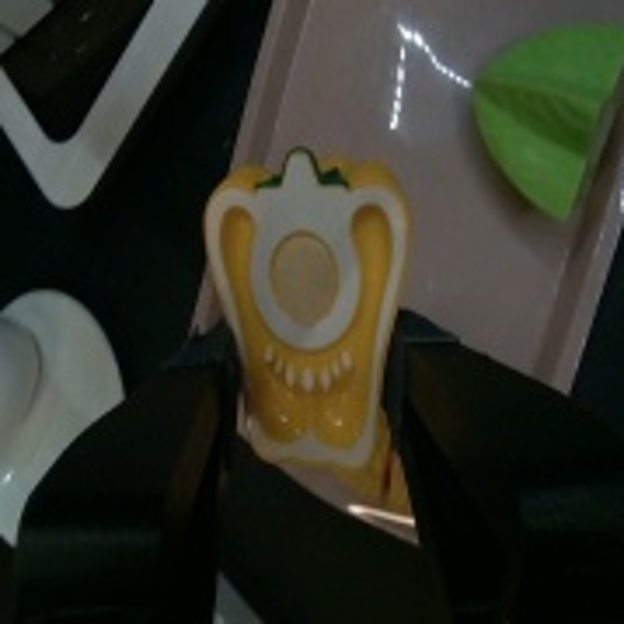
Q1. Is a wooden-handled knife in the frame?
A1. No

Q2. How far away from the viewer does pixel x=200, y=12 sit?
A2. Around 23.9cm

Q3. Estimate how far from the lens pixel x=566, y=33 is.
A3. Around 19.8cm

